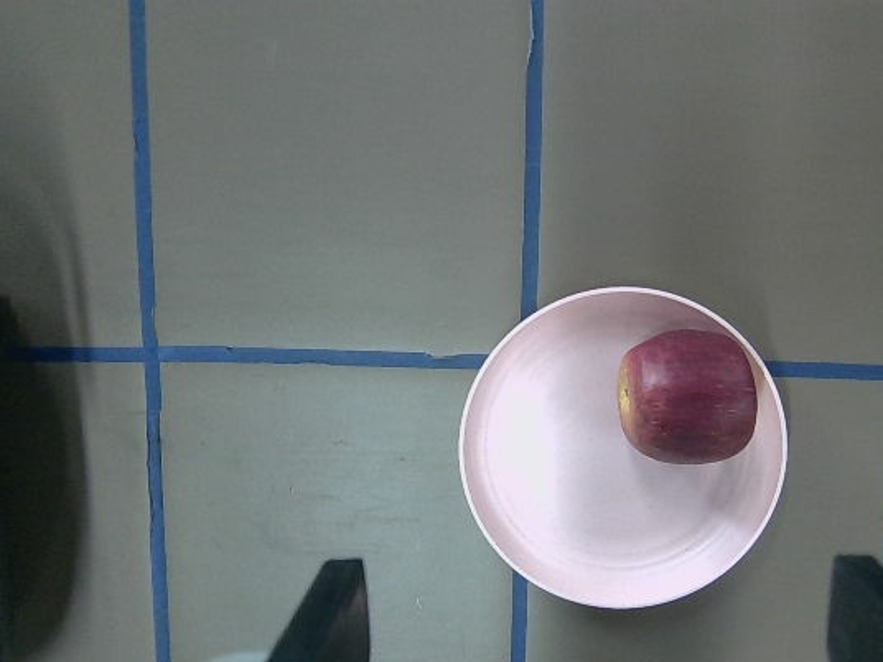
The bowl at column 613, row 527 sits 339 millimetres from the gripper's fingertips.
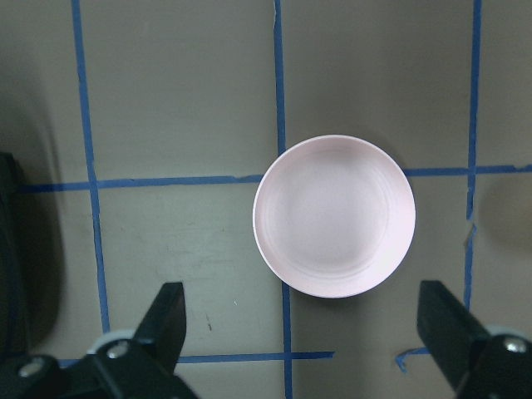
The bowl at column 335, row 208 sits 341 millimetres from the gripper's fingertips.
